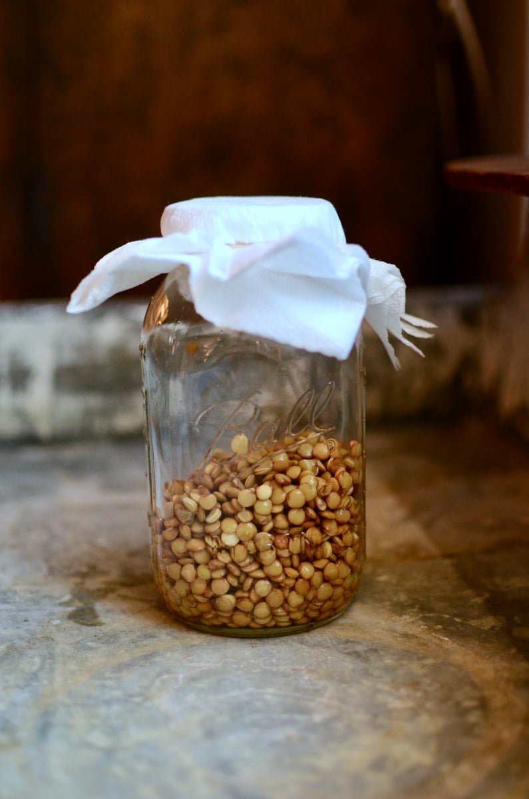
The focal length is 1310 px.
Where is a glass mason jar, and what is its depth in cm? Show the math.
Pixel: (249, 474)
Endpoints: (172, 275), (285, 634)
Size in the image = √((285 - 172)² + (634 - 275)²) = 376 px
Physical size ≈ 17.0 cm
Distance from the camera = focal length · physical size / size in the image = 1310 · 17.0 / 376 = 59.2 cm
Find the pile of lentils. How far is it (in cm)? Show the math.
Pixel: (263, 535)
Endpoints: (162, 591), (361, 479)
Size in the image = √((361 - 162)² + (591 - 479)²) = 228 px
Physical size ≈ 10.1 cm
Distance from the camera = focal length · physical size / size in the image = 1310 · 10.1 / 228 = 58.0 cm
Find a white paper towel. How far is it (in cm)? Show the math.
Pixel: (265, 273)
Endpoints: (108, 254), (432, 324)
Size in the image = √((432 - 108)² + (324 - 254)²) = 331 px
Physical size ≈ 13.8 cm
Distance from the camera = focal length · physical size / size in the image = 1310 · 13.8 / 331 = 54.6 cm
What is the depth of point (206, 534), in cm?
57.9
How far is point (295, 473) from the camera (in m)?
0.58
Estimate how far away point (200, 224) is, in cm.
55.9
